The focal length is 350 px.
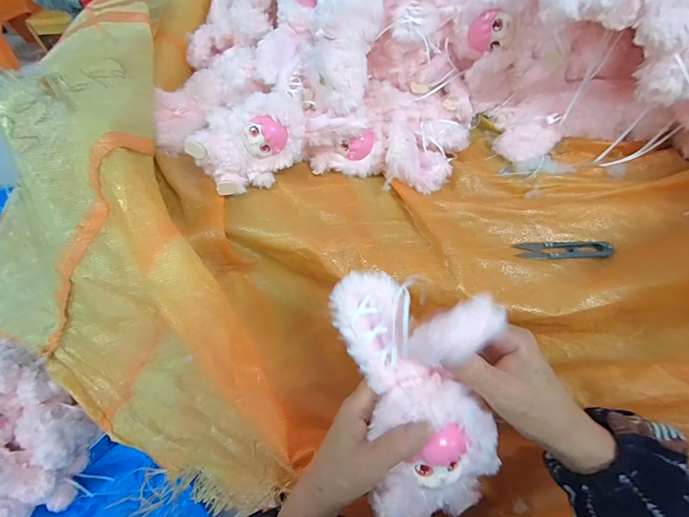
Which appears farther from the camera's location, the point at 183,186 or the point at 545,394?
the point at 183,186

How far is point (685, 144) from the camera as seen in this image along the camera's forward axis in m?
0.469

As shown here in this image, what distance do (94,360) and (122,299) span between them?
0.332 ft

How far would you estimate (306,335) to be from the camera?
45.5 cm

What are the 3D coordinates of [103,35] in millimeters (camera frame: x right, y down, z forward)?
(-313, -288, 439)

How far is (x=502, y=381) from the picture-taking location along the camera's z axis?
0.812ft

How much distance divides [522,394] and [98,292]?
436 millimetres

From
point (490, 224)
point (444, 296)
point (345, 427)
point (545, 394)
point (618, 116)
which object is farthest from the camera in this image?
point (618, 116)

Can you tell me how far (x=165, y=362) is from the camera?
416 mm

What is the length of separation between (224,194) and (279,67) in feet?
0.614

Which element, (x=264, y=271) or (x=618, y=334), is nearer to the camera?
(x=618, y=334)

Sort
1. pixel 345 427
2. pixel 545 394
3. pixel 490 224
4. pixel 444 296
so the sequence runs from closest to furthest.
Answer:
pixel 545 394 → pixel 345 427 → pixel 444 296 → pixel 490 224

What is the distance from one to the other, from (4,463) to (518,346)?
3.049 feet

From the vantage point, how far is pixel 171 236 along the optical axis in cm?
36.8

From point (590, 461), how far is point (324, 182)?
0.399 m

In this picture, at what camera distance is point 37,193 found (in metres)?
0.379

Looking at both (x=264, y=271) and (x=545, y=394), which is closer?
(x=545, y=394)

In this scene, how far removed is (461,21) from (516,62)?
89mm

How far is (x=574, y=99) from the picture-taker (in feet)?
1.536

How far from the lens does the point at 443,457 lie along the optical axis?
0.842 ft

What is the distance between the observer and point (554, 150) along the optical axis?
49.8cm

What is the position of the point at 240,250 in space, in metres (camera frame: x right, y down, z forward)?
(-0.145, -0.011, 0.479)

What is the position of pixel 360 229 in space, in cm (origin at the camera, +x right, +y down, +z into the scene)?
(1.8, -3.6, 43.9)
